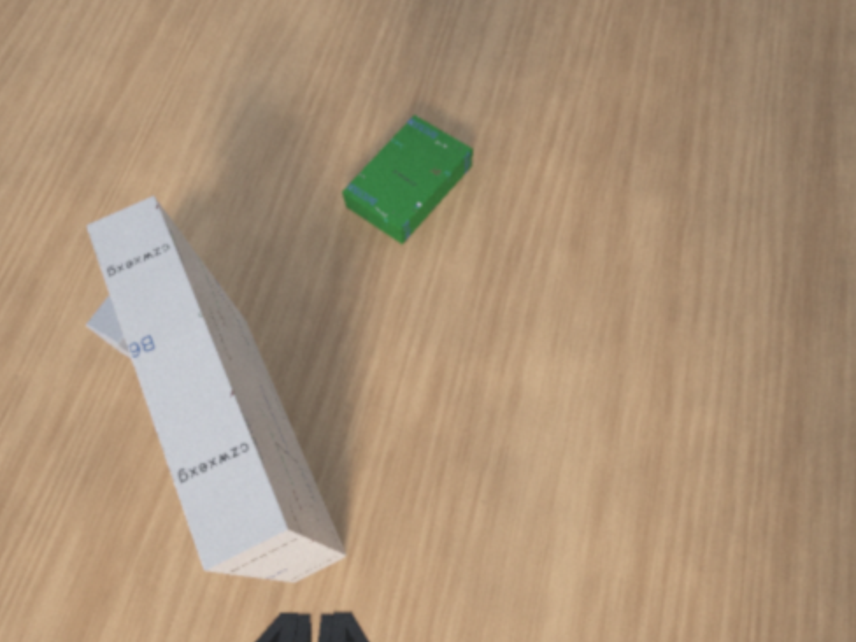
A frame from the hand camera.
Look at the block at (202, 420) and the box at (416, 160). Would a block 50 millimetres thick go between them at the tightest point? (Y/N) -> Y
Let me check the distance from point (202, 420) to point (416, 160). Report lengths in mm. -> 216
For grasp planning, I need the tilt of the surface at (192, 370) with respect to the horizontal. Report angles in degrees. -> 0
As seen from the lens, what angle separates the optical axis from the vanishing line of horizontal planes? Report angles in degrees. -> 66
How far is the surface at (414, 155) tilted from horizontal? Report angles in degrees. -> 0
